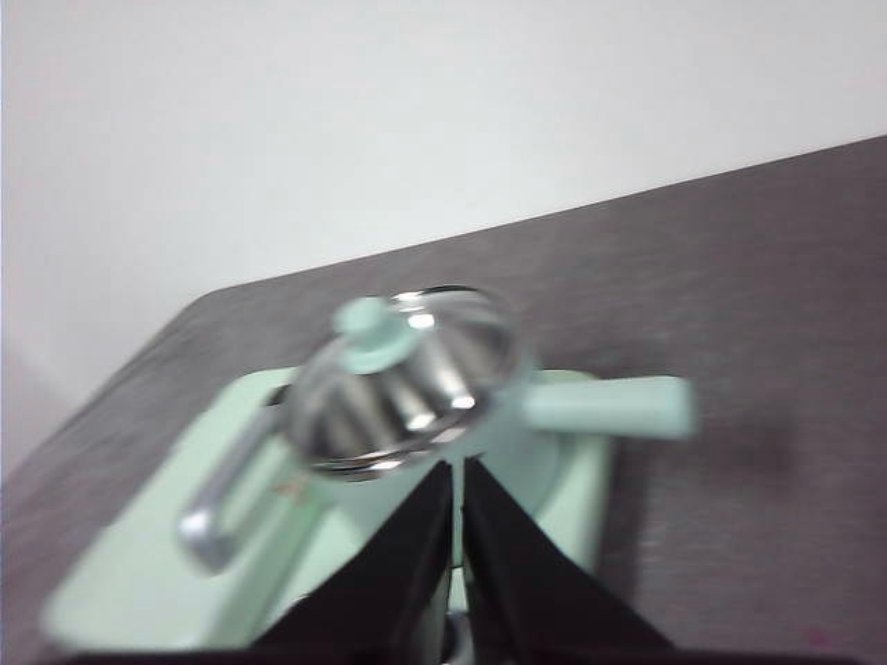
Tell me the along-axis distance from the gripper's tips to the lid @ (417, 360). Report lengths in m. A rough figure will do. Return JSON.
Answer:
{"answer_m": 0.22}
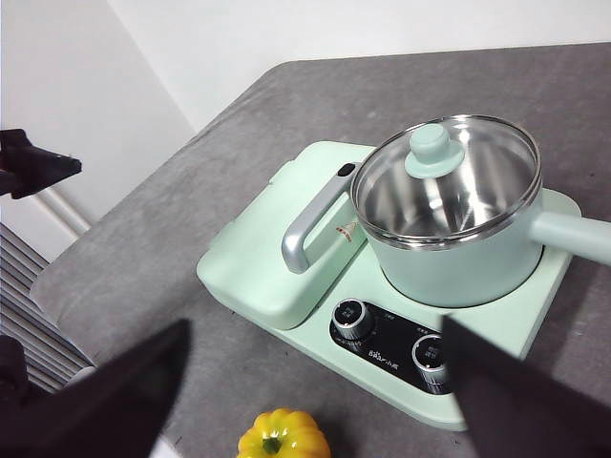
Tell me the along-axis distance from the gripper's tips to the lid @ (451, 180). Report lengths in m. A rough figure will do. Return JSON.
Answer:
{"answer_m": 0.25}
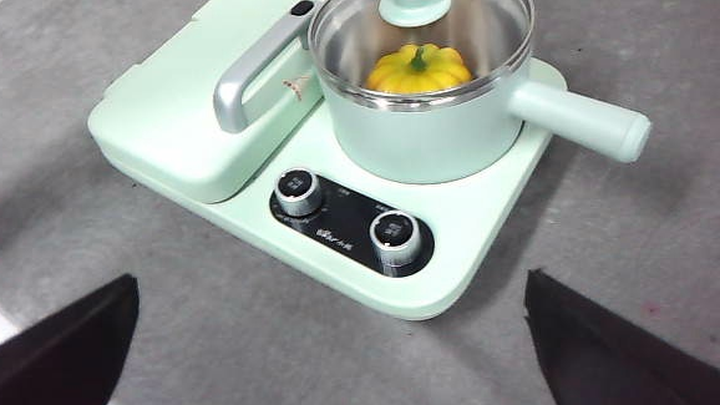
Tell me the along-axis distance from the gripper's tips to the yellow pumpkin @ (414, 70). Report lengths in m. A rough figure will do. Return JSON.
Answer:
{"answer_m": 0.31}
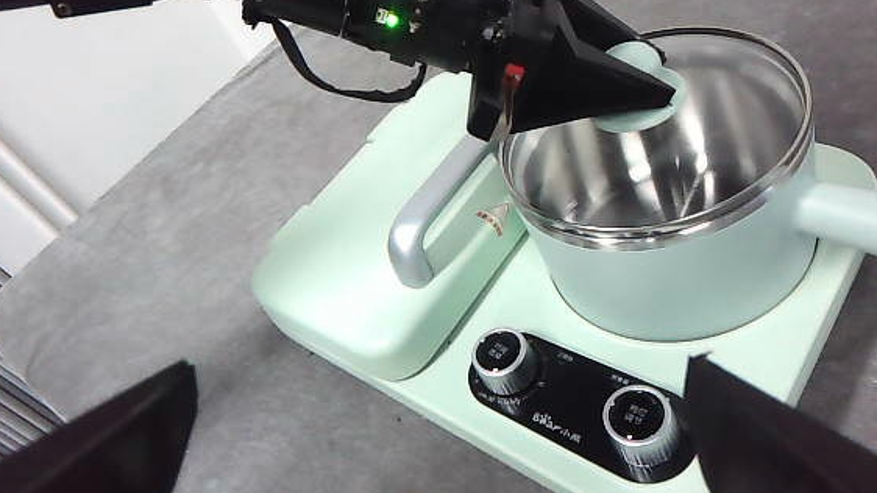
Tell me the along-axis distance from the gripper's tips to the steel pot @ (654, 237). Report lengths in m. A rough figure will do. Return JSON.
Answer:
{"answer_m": 0.19}
